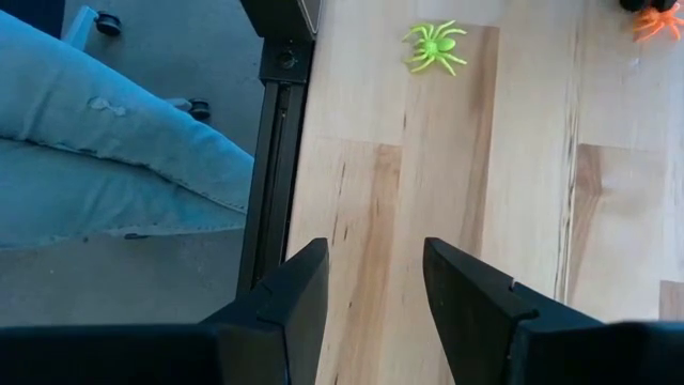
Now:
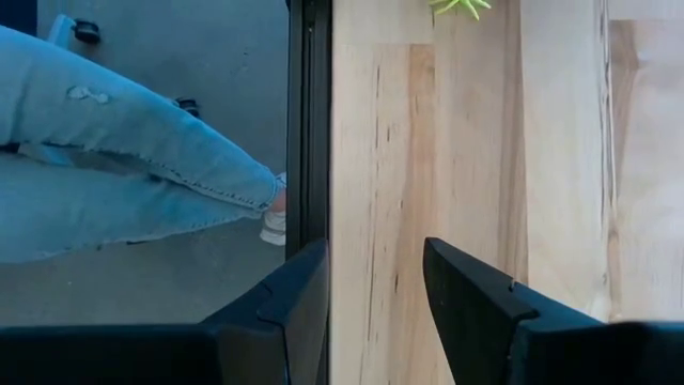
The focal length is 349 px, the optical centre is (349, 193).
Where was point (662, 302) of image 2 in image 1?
out of view
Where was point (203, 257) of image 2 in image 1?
[188, 261]
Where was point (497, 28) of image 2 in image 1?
[467, 137]
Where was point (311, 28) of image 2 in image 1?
[284, 113]
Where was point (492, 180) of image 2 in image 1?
hidden
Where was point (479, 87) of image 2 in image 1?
[442, 195]
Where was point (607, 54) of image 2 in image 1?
[573, 176]
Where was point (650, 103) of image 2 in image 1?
[609, 231]
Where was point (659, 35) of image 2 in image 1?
[625, 165]
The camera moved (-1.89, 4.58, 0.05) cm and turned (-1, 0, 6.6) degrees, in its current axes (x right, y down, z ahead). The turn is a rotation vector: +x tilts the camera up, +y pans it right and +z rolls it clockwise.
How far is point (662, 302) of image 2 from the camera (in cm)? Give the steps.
Same point in image 1: out of view, so can't triangulate
Depth by eye ≈ 16.5 cm
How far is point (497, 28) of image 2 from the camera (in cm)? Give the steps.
Same point in image 1: (467, 137)
Lens distortion: small
With the camera's turn undone = (467, 137) rotated by (1, 0, -6.6) degrees = (460, 117)
Shift in y = 117 - 28 = 89 px
Pixels from centre = 117 - 193 = -76 px
Depth = (focal length · move down - pixels from centre · move ahead) / shift = (349 · 4.58 - (-76) · 0.05) / 89 = (1598.42 - (-3.8)) / 89 = 1602.22 / 89 = 18.0 cm
